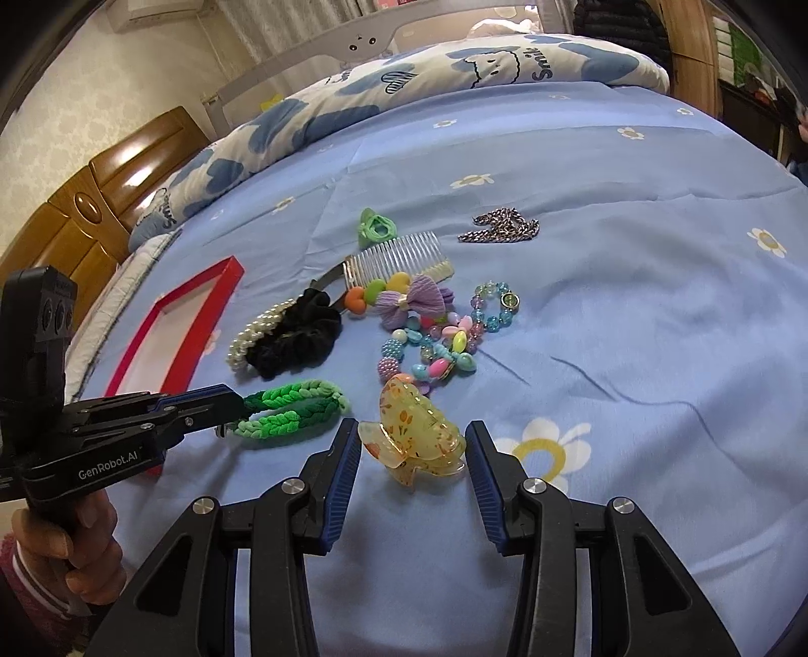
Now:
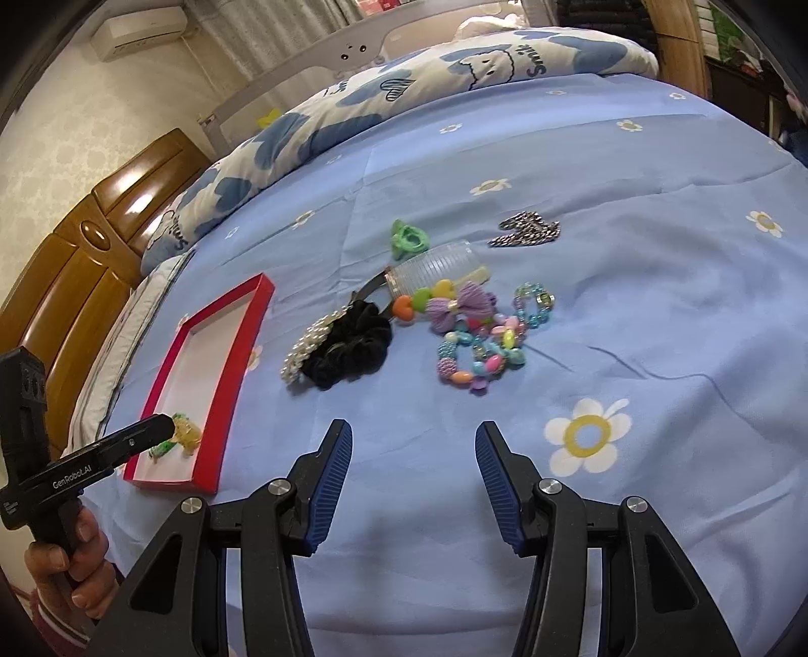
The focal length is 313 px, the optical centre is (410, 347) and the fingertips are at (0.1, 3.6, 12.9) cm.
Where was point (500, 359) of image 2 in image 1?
[447, 363]
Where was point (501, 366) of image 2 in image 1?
[447, 372]
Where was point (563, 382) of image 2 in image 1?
[517, 397]
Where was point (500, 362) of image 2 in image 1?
[446, 367]
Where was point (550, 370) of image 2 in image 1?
[503, 381]
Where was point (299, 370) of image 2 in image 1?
[243, 358]
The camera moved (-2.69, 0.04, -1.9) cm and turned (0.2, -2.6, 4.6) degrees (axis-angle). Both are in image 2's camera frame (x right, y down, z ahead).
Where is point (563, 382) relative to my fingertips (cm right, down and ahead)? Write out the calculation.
Same point in image 1: (517, 397)
Lens distortion: too large to triangulate
Depth by eye ≈ 16.2 cm
Right of the camera ≈ 8.7 cm
Down from the camera ≈ 2.0 cm
Offset = (right, down, depth) - fingertips = (8.7, 2.0, 16.2) - (0.1, 3.6, 12.9) = (8.6, -1.6, 3.3) cm
Between the fingers? no
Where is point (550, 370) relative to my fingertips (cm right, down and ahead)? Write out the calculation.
Same point in image 1: (503, 381)
Lens distortion: too large to triangulate
Depth by eye ≈ 17.1 cm
Right of the camera ≈ 8.2 cm
Down from the camera ≈ 1.3 cm
Offset = (right, down, depth) - fingertips = (8.2, 1.3, 17.1) - (0.1, 3.6, 12.9) = (8.1, -2.3, 4.2) cm
Between the fingers? no
